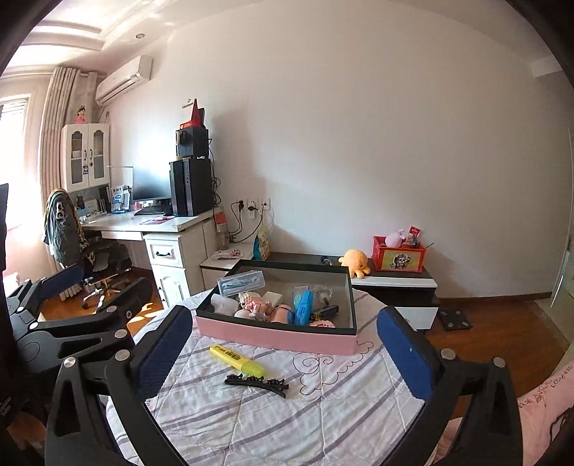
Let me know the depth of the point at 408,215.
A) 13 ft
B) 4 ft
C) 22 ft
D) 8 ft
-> B)
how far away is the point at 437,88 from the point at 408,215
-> 3 ft
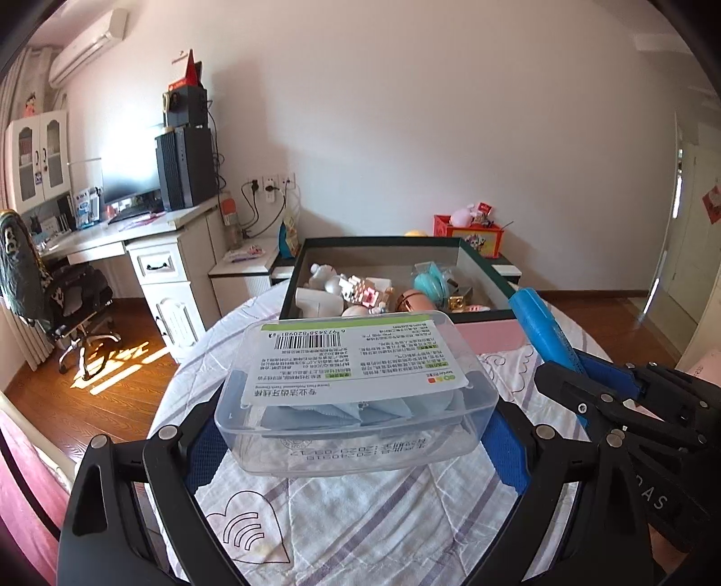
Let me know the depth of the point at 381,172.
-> 4 ft
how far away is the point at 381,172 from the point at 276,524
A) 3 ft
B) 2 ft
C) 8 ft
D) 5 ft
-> D)
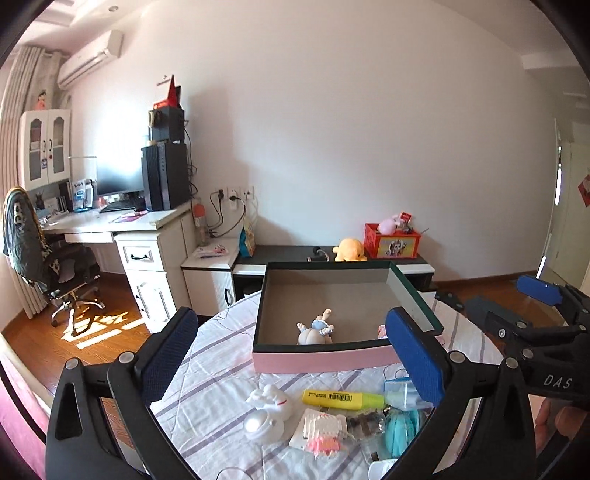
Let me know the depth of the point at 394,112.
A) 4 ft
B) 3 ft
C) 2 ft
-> A)
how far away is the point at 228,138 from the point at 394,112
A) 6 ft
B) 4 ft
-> B)
